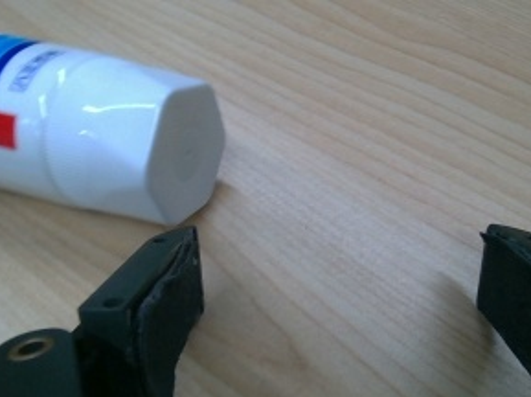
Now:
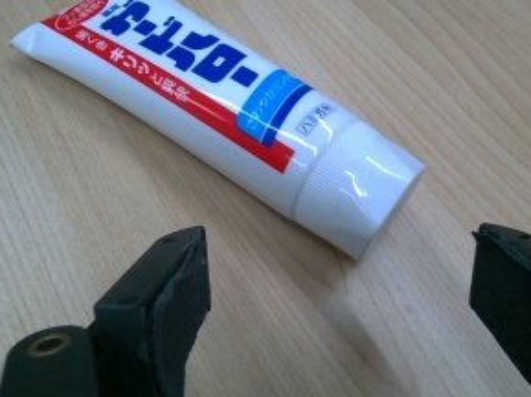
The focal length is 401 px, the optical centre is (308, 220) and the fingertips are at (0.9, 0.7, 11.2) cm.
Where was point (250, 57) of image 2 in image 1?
out of view
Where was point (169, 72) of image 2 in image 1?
out of view
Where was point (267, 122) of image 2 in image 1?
out of view
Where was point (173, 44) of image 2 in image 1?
out of view
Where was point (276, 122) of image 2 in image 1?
out of view
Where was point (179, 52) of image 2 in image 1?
out of view
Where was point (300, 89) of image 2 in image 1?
[18, 46]
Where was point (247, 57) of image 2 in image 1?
out of view
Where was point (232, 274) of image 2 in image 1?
[33, 299]
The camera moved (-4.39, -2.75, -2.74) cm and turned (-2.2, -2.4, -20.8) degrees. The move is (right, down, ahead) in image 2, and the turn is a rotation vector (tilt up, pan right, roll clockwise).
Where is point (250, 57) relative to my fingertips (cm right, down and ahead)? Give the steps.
Same point in image 1: out of view, so can't triangulate
Depth ≈ 13.2 cm
Right of the camera = (x - centre x) × depth / focal length = (250 - 308) × 13.2 / 401 = -1.9 cm
Down from the camera = (y - centre y) × depth / focal length = (57 - 220) × 13.2 / 401 = -5.4 cm
Offset = (right, down, depth) - fingertips = (-1.9, -5.4, 13.2) - (0.9, 0.7, 11.2) = (-2.8, -6.1, 2.0) cm
Is that point where the fingertips would close? no
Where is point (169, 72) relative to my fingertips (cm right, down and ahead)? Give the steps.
Same point in image 1: out of view, so can't triangulate
Depth ≈ 13.0 cm
Right of the camera = (x - centre x) × depth / focal length = (169 - 308) × 13.0 / 401 = -4.5 cm
Down from the camera = (y - centre y) × depth / focal length = (72 - 220) × 13.0 / 401 = -4.8 cm
Offset = (right, down, depth) - fingertips = (-4.5, -4.8, 13.0) - (0.9, 0.7, 11.2) = (-5.4, -5.5, 1.8) cm
Is that point where the fingertips would close? no
